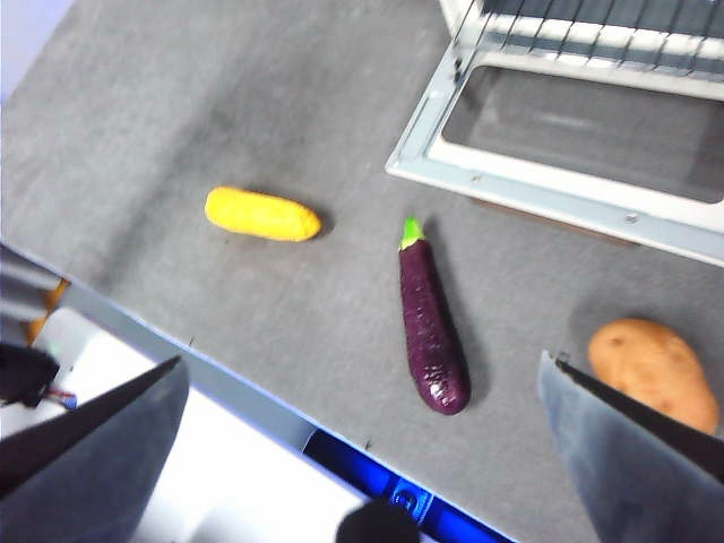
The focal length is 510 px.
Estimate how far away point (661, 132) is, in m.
0.42
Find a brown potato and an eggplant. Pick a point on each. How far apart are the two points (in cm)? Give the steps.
Brown potato: at (639, 356), depth ≈ 33.0 cm
Eggplant: at (436, 359), depth ≈ 39.1 cm
Offset across the image ≈ 12.3 cm
Depth offset = 39.1 − 33.0 = 6.1 cm
Distance = √(offset across the image² + depth offset²) = √(12.3² + 6.1²) = 13.7 cm
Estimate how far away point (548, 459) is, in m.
0.38
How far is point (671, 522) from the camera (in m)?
0.09
